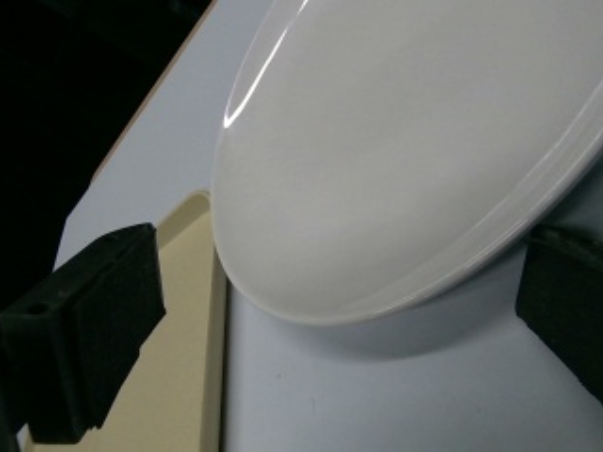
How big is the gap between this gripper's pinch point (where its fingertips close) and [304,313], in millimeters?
29

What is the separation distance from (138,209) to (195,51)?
0.17 meters

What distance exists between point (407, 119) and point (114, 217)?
15.37 inches

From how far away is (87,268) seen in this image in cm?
7.2

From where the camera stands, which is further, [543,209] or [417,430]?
[417,430]

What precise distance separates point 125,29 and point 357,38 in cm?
143.3

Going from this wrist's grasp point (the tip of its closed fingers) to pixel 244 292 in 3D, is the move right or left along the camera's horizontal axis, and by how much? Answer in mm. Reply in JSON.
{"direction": "left", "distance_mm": 32}

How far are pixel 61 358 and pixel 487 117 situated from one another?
11.9cm

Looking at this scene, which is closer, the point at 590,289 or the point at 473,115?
the point at 590,289

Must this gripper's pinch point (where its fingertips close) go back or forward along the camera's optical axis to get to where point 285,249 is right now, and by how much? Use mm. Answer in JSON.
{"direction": "forward", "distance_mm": 57}

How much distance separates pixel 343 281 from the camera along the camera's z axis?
13.8 centimetres

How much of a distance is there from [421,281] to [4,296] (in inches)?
53.49

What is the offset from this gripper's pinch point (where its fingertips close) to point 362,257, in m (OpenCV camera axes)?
(0.012, 0.004, 0.026)

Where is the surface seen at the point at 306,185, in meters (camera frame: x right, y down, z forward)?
(0.002, -0.018, 0.180)

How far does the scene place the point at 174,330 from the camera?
245 millimetres

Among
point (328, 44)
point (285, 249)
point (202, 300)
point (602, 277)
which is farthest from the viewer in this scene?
point (202, 300)

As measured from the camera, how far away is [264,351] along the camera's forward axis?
0.17 meters

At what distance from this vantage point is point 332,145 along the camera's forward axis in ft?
0.57

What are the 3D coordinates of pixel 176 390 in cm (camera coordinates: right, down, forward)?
(-6.8, 8.9, 22.2)

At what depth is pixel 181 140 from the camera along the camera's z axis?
0.35 meters

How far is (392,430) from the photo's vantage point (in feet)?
0.39

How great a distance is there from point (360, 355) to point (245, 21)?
0.926 feet

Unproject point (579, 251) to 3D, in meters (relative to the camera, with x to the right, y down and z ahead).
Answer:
(0.049, 0.005, 0.072)

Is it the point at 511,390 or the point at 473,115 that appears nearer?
the point at 511,390

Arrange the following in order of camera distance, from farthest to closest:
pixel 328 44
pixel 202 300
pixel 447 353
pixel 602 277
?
pixel 202 300 → pixel 328 44 → pixel 447 353 → pixel 602 277

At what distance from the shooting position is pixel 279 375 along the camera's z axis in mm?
162

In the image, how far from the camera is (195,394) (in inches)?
8.06
